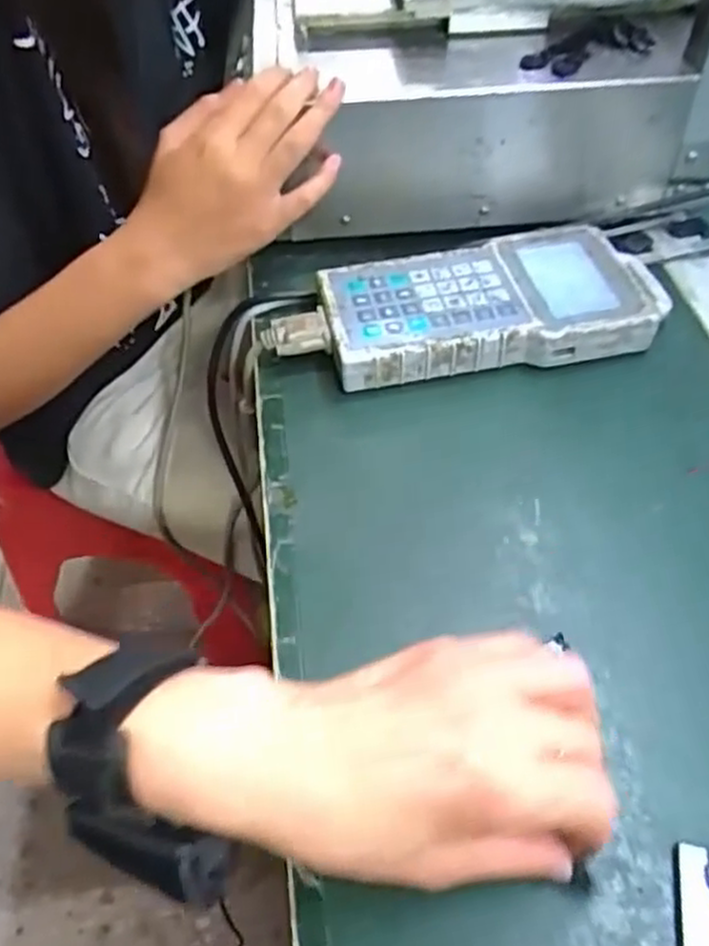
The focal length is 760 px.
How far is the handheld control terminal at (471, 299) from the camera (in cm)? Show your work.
Edge pixels: (331, 342), (663, 288)
Actual span ~ 22.2 cm
Apparent span = sqrt((663 - 331)**2 + (342 - 288)**2) = 336 px
Depth = focal length * actual span / apparent span = 760 * 22.2 / 336 = 50.2 cm
